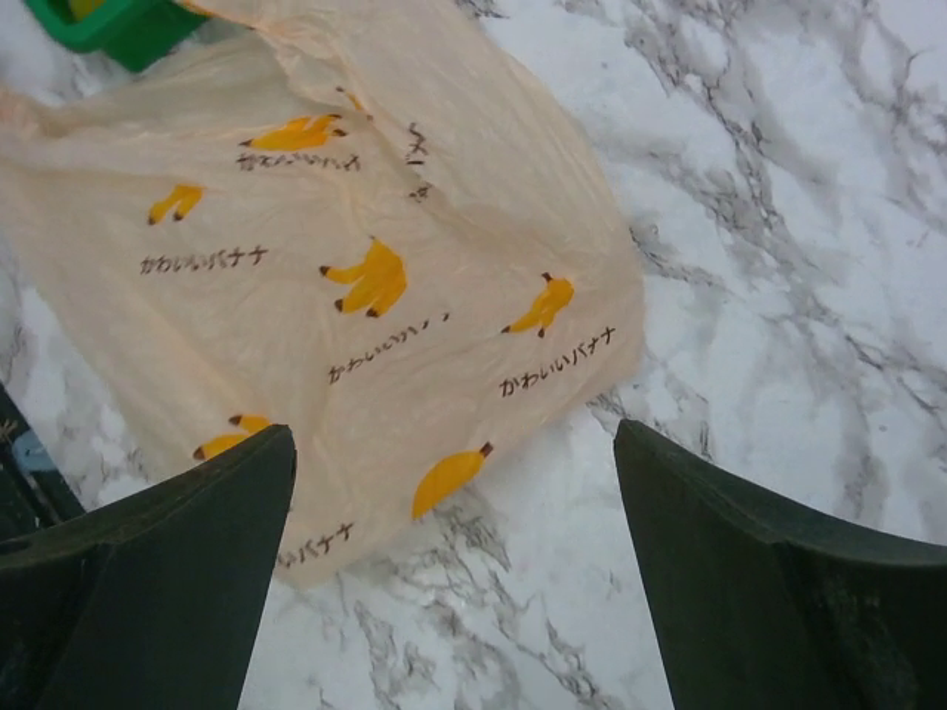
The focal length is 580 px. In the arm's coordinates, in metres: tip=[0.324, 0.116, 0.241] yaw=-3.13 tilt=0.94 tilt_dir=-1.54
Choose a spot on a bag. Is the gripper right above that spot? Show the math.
Bag: at (336, 228)
Going straight down, the gripper lands at: (475, 417)
Gap right in the image ≈ -0.077 m
Gap up in the image ≈ 0.106 m
Image right, in the arm's axes = (cos(yaw), sin(yaw)) = (cos(-3.13), sin(-3.13)) = (-1.000, -0.012)
Image up, in the arm's axes = (-sin(yaw), cos(yaw)) = (0.012, -1.000)
Move = gap right * image right + gap up * image up = -0.077 * (-1.000, -0.012) + 0.106 * (0.012, -1.000) = (0.078, -0.105) m
New position = tip + move = (0.324, 0.116) + (0.078, -0.105) = (0.402, 0.011) m
Length of the move = sqrt(0.078^2 + (-0.105)^2) = 0.131 m
Lined up (within 0.02 m)? 0.131 >= 0.02, so no
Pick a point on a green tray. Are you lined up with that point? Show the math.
Green tray: at (136, 30)
Going straight down, the gripper lands at: (475, 417)
Gap right in the image ≈ -0.209 m
Gap up in the image ≈ 0.241 m
Image right, in the arm's axes = (cos(yaw), sin(yaw)) = (cos(-3.13), sin(-3.13)) = (-1.000, -0.012)
Image up, in the arm's axes = (-sin(yaw), cos(yaw)) = (0.012, -1.000)
Move = gap right * image right + gap up * image up = -0.209 * (-1.000, -0.012) + 0.241 * (0.012, -1.000) = (0.212, -0.238) m
New position = tip + move = (0.324, 0.116) + (0.212, -0.238) = (0.536, -0.122) m
Length of the move = sqrt(0.212^2 + (-0.238)^2) = 0.319 m
Lined up (within 0.02 m)? 0.319 >= 0.02, so no
